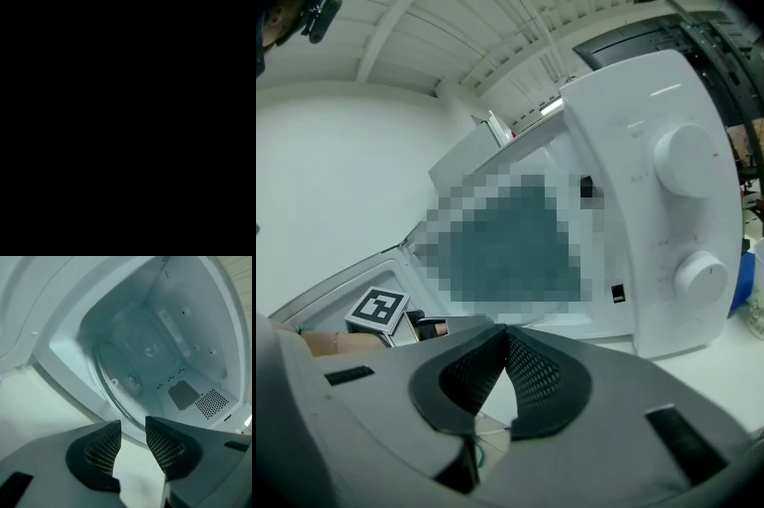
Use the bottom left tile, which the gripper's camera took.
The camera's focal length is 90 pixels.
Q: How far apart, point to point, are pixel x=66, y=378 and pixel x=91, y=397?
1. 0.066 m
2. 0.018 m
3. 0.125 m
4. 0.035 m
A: 4.
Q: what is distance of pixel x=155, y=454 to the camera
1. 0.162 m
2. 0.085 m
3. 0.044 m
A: 2.
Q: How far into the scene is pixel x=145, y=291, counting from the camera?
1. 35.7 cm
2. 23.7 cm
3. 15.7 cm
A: 3.
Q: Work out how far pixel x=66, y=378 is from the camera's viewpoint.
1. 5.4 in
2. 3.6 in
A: 2.
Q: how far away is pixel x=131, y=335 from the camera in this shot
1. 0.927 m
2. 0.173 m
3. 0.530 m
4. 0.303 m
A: 4.
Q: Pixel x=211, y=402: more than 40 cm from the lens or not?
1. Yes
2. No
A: 2.
